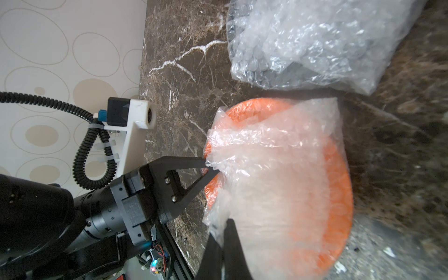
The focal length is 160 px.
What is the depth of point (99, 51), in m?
0.44
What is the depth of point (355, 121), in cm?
11.1
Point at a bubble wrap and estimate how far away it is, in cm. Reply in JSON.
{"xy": [301, 44], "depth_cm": 11.0}
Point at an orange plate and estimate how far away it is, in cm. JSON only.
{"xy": [260, 107], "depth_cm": 13.9}
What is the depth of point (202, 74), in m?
0.24
